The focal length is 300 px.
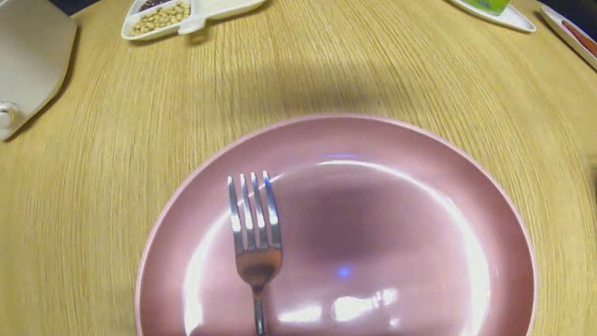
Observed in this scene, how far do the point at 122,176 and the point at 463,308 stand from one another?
0.807 feet

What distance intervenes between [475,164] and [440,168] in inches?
0.80

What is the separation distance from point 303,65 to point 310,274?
0.169 m

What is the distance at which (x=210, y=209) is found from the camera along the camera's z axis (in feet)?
0.504

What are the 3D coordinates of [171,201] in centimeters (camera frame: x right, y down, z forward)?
(-6.3, 1.7, 13.8)

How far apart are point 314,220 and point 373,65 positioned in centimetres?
14.4

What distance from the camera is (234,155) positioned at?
15.3cm

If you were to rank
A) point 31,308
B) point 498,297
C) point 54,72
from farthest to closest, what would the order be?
point 54,72, point 31,308, point 498,297

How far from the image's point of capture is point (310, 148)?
16.4 cm

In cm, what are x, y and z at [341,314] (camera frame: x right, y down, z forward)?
(2.5, 8.7, 13.8)

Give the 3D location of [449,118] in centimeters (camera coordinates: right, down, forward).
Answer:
(10.6, -4.6, 19.0)

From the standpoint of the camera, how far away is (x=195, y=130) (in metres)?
0.199

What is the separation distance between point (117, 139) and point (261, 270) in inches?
6.53

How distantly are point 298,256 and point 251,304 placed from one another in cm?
4.0

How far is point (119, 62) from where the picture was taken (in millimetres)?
242

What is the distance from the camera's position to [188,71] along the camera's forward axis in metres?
0.223

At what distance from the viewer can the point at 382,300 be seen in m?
0.139

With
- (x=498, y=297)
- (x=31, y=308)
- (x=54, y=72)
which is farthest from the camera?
(x=54, y=72)

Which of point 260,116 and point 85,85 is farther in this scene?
point 85,85

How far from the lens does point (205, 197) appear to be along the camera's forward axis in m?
0.151

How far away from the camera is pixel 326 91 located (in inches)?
8.02

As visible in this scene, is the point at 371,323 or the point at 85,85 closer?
the point at 371,323

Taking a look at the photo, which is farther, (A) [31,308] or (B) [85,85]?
(B) [85,85]
